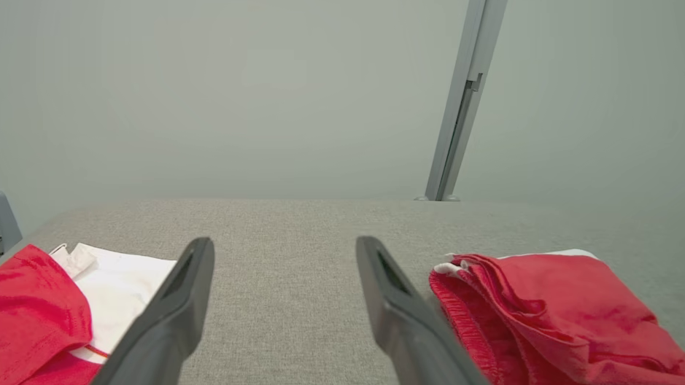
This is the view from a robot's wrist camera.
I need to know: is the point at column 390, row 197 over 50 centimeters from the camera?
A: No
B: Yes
B: Yes
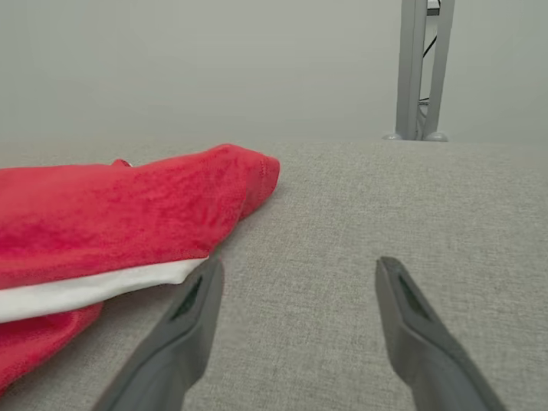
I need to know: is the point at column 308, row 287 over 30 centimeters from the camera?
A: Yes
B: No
B: No
